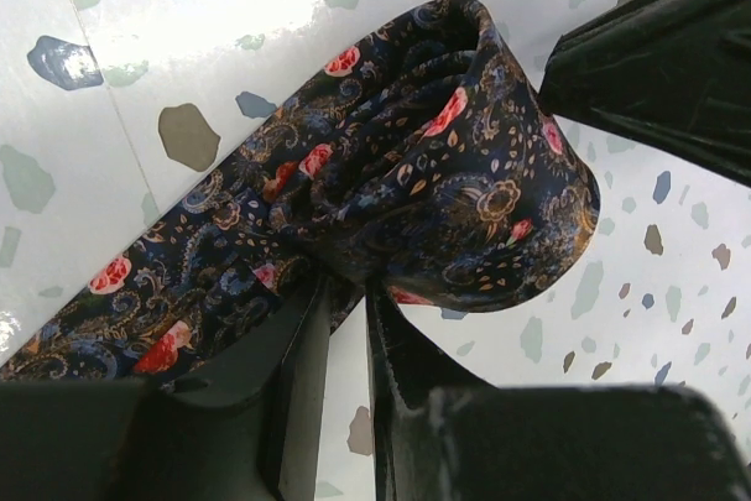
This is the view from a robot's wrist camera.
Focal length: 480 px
Side offset from my fingertips to the paisley necktie, in m? Format: JSON Use signs: + is right.

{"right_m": 0.017}

